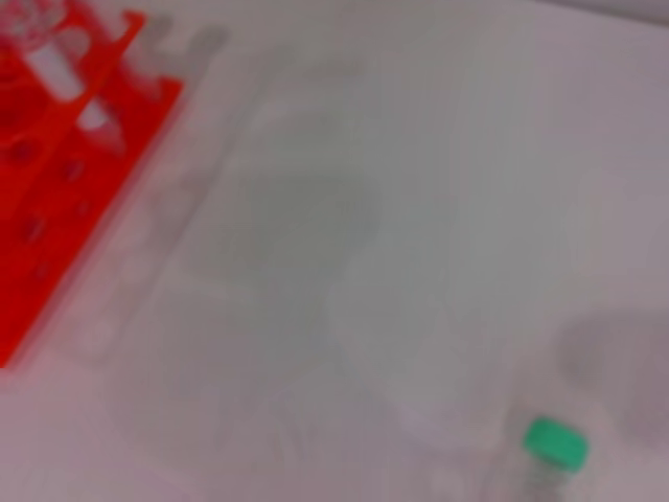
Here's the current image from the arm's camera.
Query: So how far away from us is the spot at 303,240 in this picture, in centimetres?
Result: 30.1 cm.
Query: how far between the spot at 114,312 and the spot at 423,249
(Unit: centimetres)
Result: 14.7 cm.
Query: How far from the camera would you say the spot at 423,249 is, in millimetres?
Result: 291 mm.
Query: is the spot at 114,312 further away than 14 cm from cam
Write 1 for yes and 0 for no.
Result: 1
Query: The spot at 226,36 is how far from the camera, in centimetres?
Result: 37.2 cm.
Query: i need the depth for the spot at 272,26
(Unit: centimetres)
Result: 37.1 cm.
